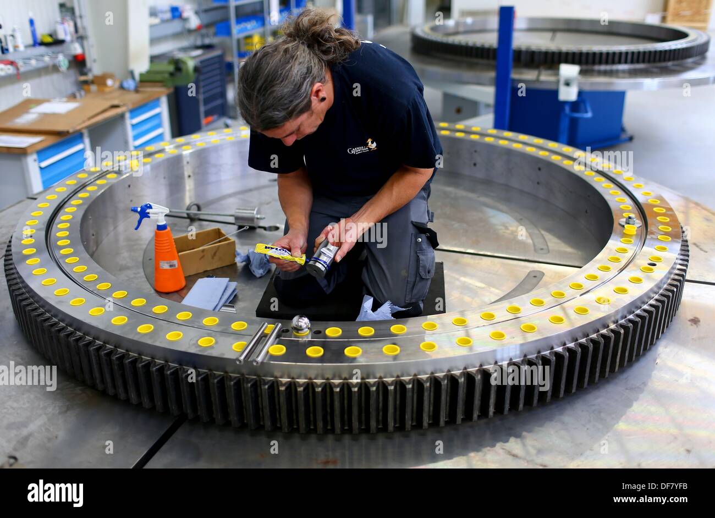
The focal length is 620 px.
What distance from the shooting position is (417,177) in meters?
1.76

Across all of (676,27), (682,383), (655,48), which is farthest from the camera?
(676,27)

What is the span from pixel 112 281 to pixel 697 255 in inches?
68.4

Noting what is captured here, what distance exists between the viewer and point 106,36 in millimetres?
4430

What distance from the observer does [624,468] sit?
123 cm

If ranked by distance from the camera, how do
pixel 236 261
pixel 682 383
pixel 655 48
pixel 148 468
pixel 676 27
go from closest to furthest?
1. pixel 148 468
2. pixel 682 383
3. pixel 236 261
4. pixel 655 48
5. pixel 676 27

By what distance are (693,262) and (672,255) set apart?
0.93 feet

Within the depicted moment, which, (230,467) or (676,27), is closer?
(230,467)

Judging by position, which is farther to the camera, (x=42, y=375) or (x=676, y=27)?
(x=676, y=27)

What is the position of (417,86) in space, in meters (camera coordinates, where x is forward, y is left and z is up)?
(1.69, -0.16, 0.47)

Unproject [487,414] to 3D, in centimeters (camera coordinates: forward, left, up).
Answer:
(138, -29, -34)

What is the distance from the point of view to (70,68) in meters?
4.45

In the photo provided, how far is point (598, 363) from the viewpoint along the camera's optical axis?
4.73 ft

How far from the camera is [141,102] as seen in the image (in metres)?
4.12

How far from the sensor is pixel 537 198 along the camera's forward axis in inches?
104

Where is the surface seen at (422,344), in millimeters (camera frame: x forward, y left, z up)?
(1349, -140, -185)

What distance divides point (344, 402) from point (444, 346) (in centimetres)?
24

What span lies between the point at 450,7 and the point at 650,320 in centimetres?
980

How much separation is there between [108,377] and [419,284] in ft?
2.88

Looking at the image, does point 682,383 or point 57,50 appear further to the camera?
point 57,50

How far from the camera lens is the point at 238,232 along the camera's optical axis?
246cm

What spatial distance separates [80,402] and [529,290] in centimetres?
134

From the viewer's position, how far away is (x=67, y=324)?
4.82 feet
